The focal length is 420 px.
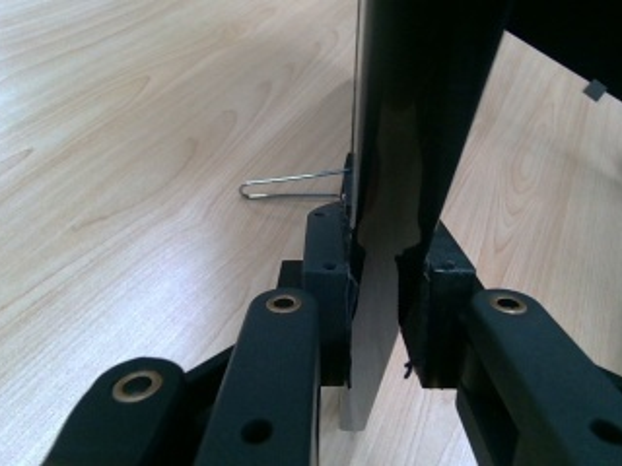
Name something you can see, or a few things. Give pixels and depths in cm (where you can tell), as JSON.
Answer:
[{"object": "thin board", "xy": [381, 263], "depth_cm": 8.2}, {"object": "wire stand", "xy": [290, 185]}]

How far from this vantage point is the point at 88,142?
0.267 metres

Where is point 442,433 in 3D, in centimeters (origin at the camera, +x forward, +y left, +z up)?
(22.8, -7.2, -11.0)

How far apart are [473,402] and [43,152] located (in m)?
0.273

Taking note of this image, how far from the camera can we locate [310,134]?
324mm

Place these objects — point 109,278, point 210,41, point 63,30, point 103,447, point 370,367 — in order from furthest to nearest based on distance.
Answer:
point 210,41 > point 63,30 > point 109,278 > point 370,367 > point 103,447

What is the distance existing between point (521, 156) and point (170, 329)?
0.340 meters

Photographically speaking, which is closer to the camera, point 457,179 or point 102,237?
point 102,237

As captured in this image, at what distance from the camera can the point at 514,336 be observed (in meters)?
0.064

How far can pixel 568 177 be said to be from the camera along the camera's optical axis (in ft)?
1.273

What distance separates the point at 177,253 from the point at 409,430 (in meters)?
0.161

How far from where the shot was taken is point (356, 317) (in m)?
0.097

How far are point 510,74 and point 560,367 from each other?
0.489 metres

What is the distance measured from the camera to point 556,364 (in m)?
0.058

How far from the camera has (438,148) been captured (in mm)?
60

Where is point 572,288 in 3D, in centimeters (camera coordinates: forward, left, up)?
(31.4, -20.0, -4.2)

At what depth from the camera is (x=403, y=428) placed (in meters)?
0.224

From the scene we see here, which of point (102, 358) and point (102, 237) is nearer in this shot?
point (102, 358)
